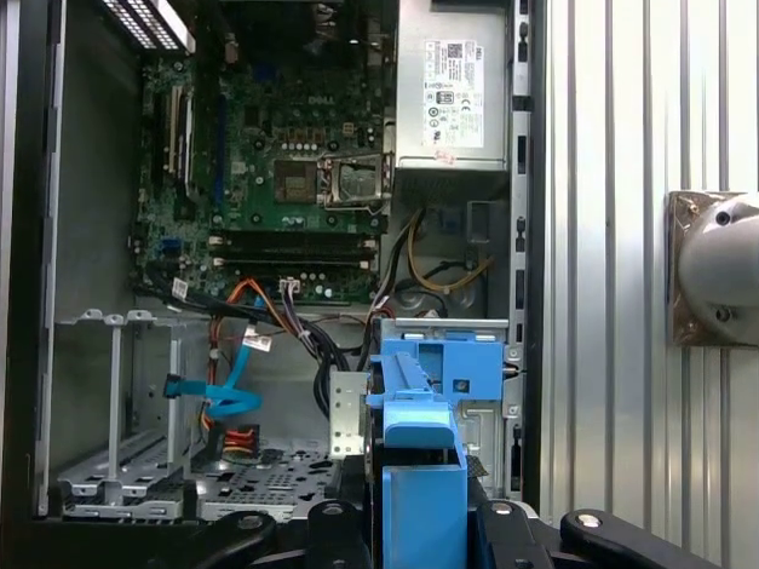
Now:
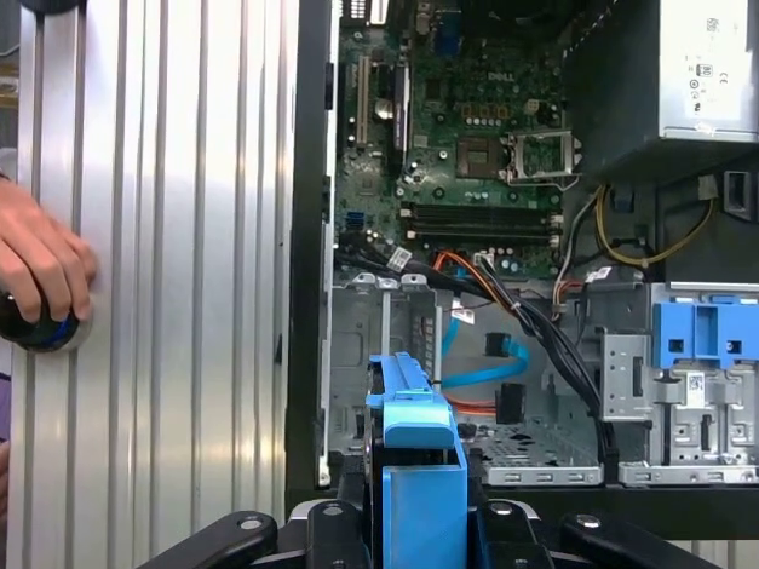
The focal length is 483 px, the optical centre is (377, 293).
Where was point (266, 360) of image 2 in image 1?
hidden
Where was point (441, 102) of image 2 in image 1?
[259, 128]
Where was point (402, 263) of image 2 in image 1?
[183, 293]
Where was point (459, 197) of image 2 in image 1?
[276, 223]
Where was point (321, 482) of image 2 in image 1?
[40, 512]
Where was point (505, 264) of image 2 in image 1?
[319, 290]
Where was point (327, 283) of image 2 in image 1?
[48, 319]
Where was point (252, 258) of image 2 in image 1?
hidden
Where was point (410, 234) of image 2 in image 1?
[217, 261]
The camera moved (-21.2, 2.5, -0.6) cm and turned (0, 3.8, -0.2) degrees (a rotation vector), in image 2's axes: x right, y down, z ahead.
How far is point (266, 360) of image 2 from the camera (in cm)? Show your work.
Match in image 1: hidden, so can't triangulate
Estimated depth ≈ 47.9 cm
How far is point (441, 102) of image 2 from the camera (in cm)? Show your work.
Match in image 1: (259, 128)
Lens distortion: small
Without the rotation = (259, 128) rotated by (0, -3.8, 0.2) degrees = (225, 124)
Shift in x = 225 - 441 = -216 px
Pixels from centre = 225 - 377 = -152 px
Depth = (focal length × move right - pixels from centre × move ahead) / shift = (483 × (-21.2) - (-152) × (-0.6)) / (-216) = (-10239.6 - 91.2) / (-216) = -10330.8 / (-216) = 47.8 cm
